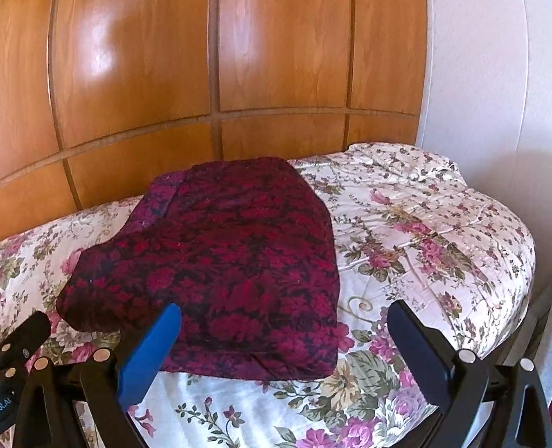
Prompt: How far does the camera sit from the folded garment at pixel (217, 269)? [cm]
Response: Around 14.0 cm

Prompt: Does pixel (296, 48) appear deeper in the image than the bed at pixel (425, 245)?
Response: Yes

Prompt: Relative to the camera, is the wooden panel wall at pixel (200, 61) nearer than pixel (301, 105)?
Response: Yes

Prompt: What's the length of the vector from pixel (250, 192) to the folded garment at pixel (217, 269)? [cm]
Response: Around 11.3 cm

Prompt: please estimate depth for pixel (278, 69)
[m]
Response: Around 0.561 m

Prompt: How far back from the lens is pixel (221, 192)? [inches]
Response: Around 9.5 in

